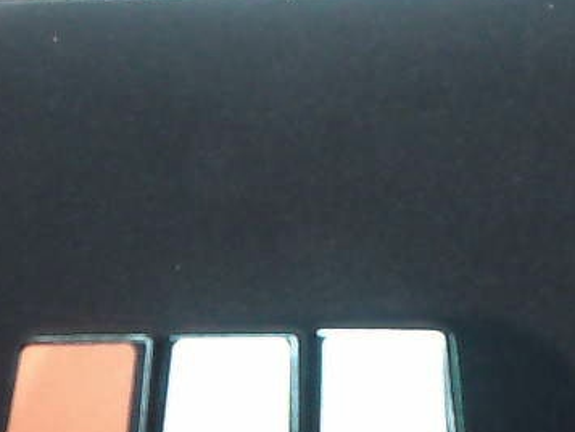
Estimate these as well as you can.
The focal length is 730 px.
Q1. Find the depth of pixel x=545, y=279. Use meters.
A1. 0.152 m.

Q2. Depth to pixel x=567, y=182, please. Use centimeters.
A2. Close to 16.0 cm.

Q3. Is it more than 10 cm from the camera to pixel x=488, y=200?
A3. yes

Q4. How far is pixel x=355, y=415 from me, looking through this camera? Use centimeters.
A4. The depth is 9.2 cm.

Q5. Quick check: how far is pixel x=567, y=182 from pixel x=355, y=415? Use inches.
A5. I get 3.7 in.

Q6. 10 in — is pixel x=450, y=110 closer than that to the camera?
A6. yes

